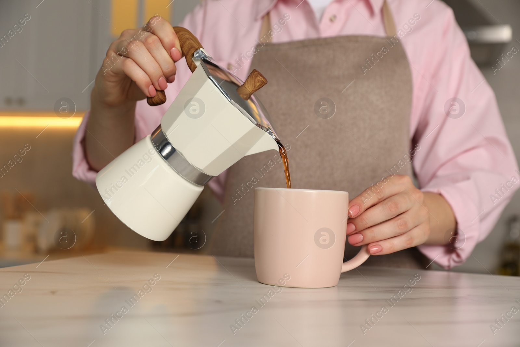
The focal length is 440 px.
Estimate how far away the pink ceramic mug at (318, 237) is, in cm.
50.0
